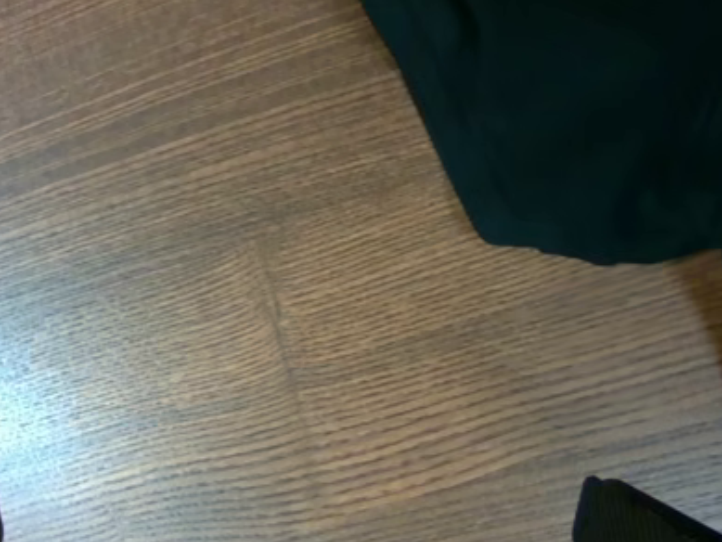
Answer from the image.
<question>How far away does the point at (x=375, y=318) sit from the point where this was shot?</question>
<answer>0.209 m</answer>
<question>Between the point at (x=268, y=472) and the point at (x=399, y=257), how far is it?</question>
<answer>0.088 m</answer>
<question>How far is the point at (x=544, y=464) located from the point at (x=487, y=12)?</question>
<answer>0.146 m</answer>
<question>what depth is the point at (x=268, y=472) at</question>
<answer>0.207 m</answer>
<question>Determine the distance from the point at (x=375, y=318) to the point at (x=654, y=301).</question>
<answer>0.090 m</answer>
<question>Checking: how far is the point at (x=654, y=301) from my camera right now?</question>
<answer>0.206 m</answer>
